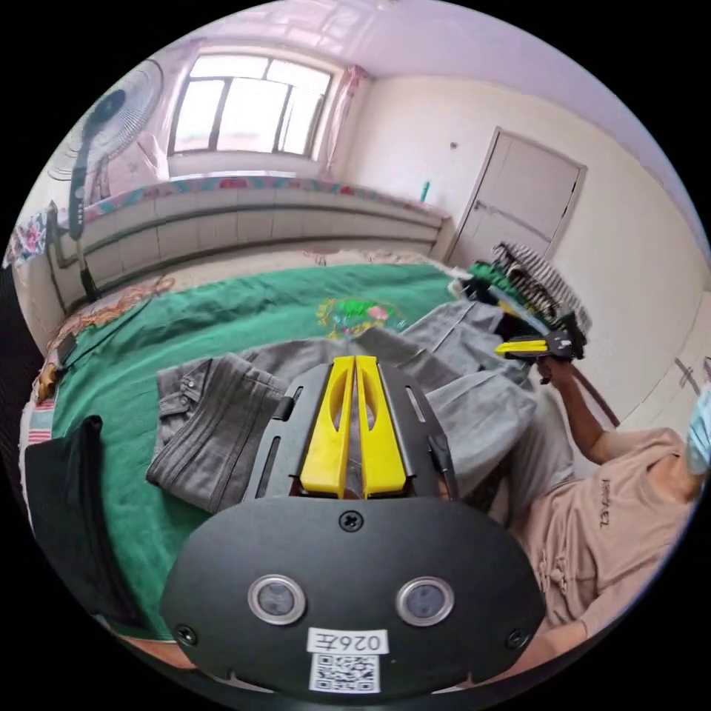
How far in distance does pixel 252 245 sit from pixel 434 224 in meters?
2.807

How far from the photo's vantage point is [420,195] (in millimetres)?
2808

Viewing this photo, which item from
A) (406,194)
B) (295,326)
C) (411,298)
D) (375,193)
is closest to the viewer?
(295,326)

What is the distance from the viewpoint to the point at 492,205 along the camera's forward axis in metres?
2.204

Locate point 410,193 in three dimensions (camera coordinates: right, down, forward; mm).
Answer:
(934, -2962, 2908)

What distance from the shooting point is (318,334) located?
25.33 inches

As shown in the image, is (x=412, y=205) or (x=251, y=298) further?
(x=412, y=205)

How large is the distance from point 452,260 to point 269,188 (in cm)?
300.2

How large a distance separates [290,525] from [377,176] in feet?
15.763

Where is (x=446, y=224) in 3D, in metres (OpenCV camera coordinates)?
(1.487, -2.278, 2.854)

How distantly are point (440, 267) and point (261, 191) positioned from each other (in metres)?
1.504

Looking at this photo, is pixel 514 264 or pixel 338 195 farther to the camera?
pixel 338 195

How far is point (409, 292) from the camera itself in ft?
3.325

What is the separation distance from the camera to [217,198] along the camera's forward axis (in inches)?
37.02

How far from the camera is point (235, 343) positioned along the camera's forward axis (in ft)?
1.746

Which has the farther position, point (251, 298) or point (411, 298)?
point (411, 298)

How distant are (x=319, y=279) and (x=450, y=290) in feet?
2.656

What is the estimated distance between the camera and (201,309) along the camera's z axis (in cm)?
57.0

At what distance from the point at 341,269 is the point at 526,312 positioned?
3.066 ft

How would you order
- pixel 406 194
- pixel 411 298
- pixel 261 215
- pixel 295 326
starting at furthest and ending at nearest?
pixel 406 194
pixel 261 215
pixel 411 298
pixel 295 326

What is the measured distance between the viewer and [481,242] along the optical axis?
8.522 ft

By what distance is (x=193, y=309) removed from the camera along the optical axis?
556mm

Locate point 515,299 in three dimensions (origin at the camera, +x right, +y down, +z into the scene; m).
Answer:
(0.768, -0.302, 0.821)
